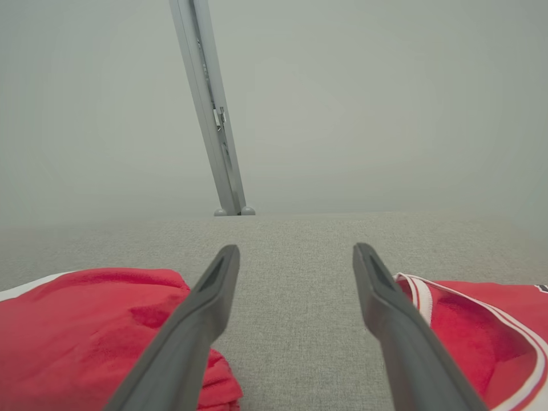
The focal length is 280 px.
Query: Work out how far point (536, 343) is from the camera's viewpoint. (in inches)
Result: About 6.2 in.
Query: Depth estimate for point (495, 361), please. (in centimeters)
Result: Roughly 17.6 cm.
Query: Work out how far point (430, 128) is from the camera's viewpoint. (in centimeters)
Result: Roughly 61.3 cm.
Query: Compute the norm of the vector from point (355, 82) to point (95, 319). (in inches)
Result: Estimated: 24.0 in.
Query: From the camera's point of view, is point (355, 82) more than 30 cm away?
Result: yes
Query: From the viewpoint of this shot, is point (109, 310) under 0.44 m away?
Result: yes
